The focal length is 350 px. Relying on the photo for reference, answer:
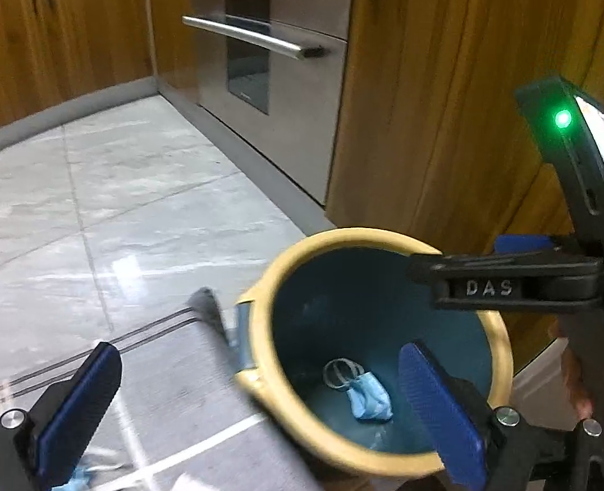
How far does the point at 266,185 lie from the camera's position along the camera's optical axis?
822 millimetres

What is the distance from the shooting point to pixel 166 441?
23.0 centimetres

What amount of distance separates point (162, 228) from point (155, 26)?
88.5 cm

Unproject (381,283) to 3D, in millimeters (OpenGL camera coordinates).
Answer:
(97, -46, -409)

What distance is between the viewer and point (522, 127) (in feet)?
0.946

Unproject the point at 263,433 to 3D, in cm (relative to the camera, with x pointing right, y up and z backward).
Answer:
(-2.7, -15.1, -24.8)

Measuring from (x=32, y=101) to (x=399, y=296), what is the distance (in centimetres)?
140.5

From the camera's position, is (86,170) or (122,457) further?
(86,170)

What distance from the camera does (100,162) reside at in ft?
2.993

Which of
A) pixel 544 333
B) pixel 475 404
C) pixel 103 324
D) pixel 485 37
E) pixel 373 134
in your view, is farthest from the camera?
pixel 103 324

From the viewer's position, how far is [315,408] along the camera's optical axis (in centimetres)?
48.4

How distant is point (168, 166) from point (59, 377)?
0.773 m

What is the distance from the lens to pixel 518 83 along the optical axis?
0.269 meters

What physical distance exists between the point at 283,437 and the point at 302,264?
166 mm

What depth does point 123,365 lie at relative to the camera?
26.9 cm

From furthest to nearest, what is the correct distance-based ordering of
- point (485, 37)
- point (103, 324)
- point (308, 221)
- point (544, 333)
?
point (308, 221), point (103, 324), point (544, 333), point (485, 37)

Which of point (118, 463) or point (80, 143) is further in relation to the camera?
point (80, 143)

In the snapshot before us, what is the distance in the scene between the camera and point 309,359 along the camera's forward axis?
1.619 ft

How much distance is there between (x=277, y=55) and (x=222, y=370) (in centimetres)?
54.3

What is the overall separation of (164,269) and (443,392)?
25.48 inches

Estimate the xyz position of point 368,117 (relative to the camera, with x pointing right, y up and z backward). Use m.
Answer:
(0.099, 0.182, -0.465)

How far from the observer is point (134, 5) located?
3.189ft

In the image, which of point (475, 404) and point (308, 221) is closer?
point (475, 404)
